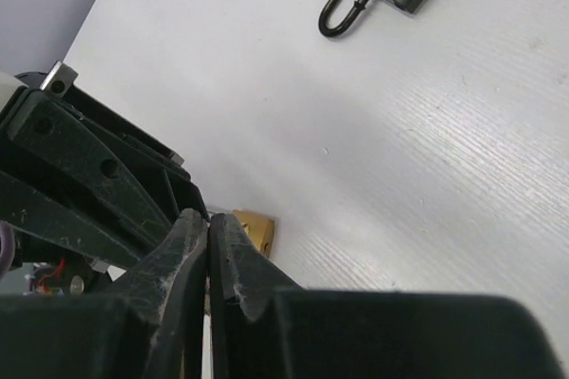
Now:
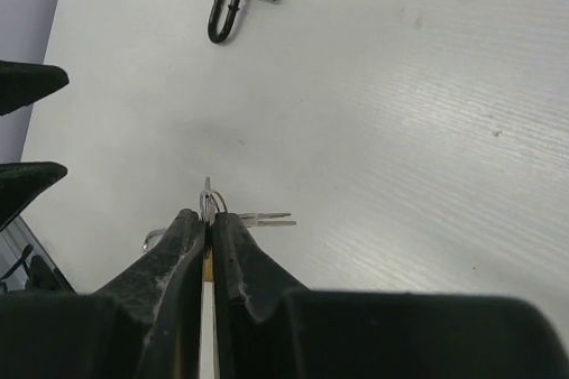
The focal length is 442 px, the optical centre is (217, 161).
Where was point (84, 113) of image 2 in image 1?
[143, 56]
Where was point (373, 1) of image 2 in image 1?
[529, 54]
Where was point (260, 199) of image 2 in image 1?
[332, 213]
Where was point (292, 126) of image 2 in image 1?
[391, 152]
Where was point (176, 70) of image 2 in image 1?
[267, 47]
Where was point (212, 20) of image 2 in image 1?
[327, 9]
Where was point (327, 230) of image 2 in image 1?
[401, 269]
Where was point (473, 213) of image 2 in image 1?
out of view
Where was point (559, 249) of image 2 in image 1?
out of view
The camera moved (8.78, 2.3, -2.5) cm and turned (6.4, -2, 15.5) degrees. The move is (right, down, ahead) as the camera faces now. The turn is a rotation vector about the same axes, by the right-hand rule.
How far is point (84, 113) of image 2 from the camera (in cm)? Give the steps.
Match in image 1: (143, 56)
Lens distortion: small
Corrected for the turn = (143, 56) rotated by (-6.4, 2, -15.5) degrees = (142, 128)
Shift in x = 142 − 84 = 58 px
Pixels from centre = 142 − 217 = -75 px
Depth = (focal length × move right − pixels from centre × move ahead) ÷ shift = (442 × 8.78 − (-75) × (-2.5)) ÷ 58 = (3880.76 − 187.5) ÷ 58 = 3693.26 ÷ 58 = 63.7 cm
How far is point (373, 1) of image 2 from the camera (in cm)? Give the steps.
Match in image 1: (529, 54)
Lens distortion: small
Corrected for the turn = (529, 54) rotated by (-6.4, 2, -15.5) degrees = (509, 22)
Shift in x = 509 − 373 = 136 px
Pixels from centre = 509 − 217 = 292 px
Depth = (focal length × move right − pixels from centre × move ahead) ÷ shift = (442 × 8.78 − 292 × (-2.5)) ÷ 136 = (3880.76 − (-730)) ÷ 136 = 4610.76 ÷ 136 = 33.9 cm
